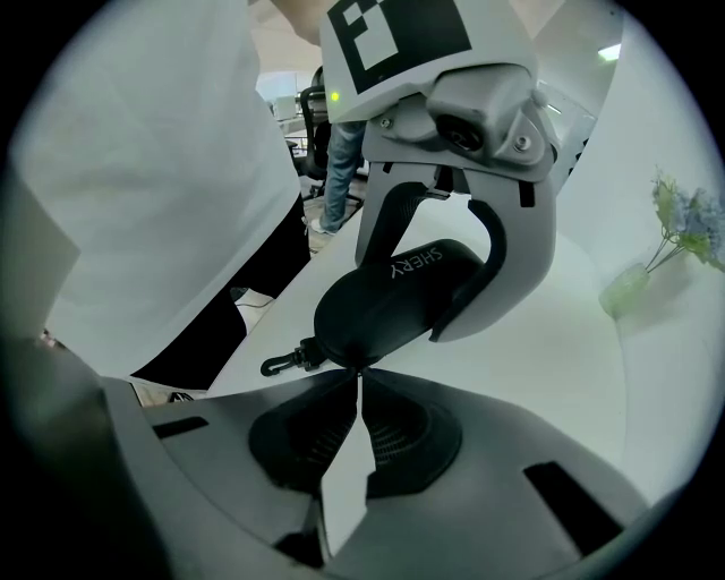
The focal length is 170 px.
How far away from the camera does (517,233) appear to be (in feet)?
0.225

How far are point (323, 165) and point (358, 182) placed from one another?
2.000 feet

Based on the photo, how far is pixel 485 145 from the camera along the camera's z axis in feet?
0.175

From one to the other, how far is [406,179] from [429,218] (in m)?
0.181

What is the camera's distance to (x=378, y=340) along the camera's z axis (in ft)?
0.349

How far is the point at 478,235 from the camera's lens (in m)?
0.243

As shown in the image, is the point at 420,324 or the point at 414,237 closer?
the point at 420,324

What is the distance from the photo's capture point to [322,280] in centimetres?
18.3

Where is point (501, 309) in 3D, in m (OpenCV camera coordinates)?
(0.086, 0.015, 0.088)

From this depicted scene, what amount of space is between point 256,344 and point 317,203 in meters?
1.441

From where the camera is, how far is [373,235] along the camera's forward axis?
133mm

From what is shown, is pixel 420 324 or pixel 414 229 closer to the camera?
pixel 420 324

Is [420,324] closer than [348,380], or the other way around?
[348,380]

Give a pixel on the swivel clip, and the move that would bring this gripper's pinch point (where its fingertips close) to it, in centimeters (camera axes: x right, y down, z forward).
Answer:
[283,363], offset (-6.1, 1.4, 2.7)

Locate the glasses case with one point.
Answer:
(391, 305)

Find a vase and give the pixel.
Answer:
(630, 289)

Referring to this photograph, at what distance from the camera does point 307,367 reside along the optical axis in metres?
0.130

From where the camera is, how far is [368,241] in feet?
0.448

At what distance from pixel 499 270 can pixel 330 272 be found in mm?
156

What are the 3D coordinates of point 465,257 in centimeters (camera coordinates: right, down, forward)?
(8.2, -2.3, 12.3)
